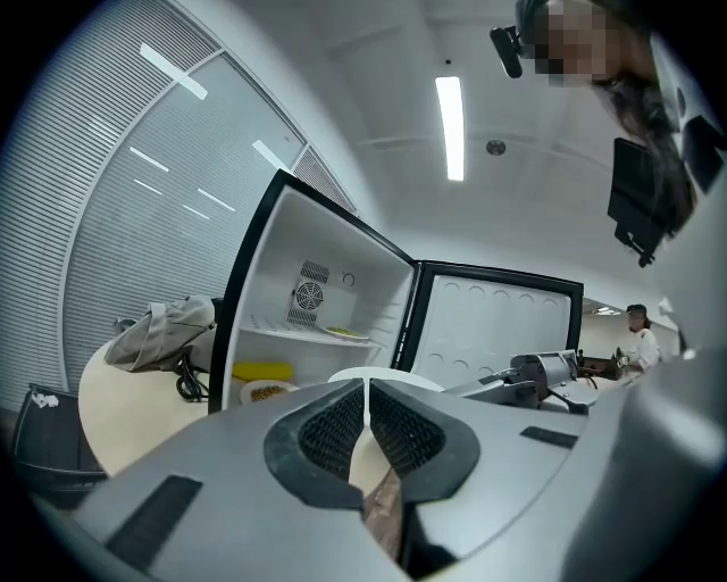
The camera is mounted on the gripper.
- camera-nearest of the spot at (307, 339) and the spot at (404, 141): the spot at (307, 339)
- further back: the spot at (403, 161) or the spot at (282, 221): the spot at (403, 161)
- the spot at (423, 277) depth: 43 cm
- the spot at (431, 158) range from camera: 203 cm
- direct distance the spot at (404, 141)–the spot at (431, 158): 46 cm
- est. distance the spot at (423, 277) to the spot at (231, 306): 40 cm
